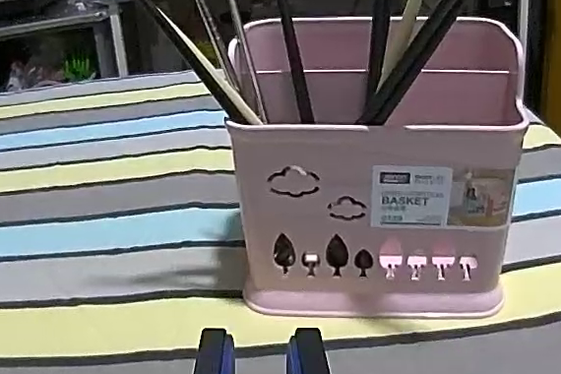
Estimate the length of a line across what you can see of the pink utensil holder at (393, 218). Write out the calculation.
Actual size ≈ 13.5 cm
Edge pixels: (234, 167), (516, 167)
Apparent size = 516 − 234 = 282 px
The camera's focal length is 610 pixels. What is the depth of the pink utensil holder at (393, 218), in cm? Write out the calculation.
Depth = focal length × actual size / apparent size = 610 × 13.5 / 282 = 29.2 cm
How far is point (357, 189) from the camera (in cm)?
28.7
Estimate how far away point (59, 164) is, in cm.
53.2
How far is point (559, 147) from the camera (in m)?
0.47
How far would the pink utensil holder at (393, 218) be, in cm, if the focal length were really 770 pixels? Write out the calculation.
Depth = focal length × actual size / apparent size = 770 × 13.5 / 282 = 36.9 cm
